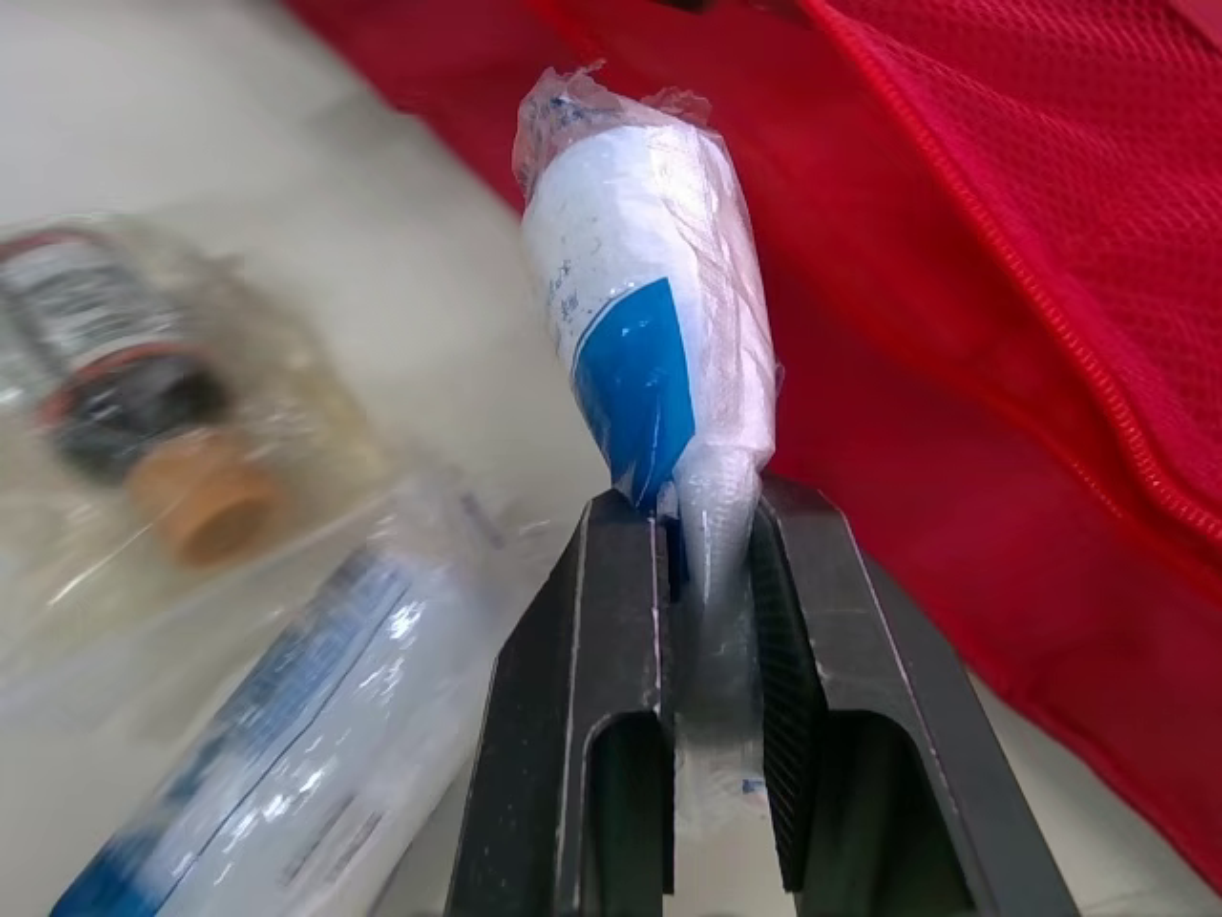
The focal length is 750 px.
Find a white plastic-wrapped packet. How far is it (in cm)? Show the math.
Position in the image: (634, 224)
Endpoints: (600, 446), (773, 393)
Size in pixels = sqrt((773 - 600)^2 + (446 - 393)^2) = 181 px
Real size: about 2.1 cm
Depth = focal length * real size / size in pixels = 750 * 2.1 / 181 = 8.7 cm
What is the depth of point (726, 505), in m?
0.076
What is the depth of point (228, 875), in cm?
9.3
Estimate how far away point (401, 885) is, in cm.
11.8
